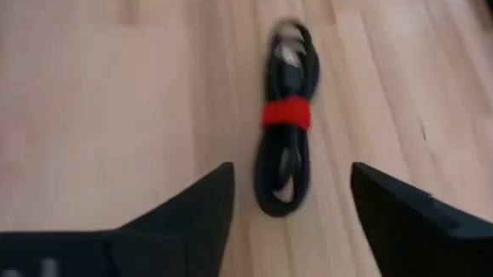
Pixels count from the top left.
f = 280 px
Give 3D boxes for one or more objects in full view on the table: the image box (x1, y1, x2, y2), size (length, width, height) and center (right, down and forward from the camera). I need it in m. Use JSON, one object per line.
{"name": "black bundled cable", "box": [253, 21, 319, 217], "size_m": [0.142, 0.035, 0.023], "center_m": [0.027, -0.023, 0.180]}

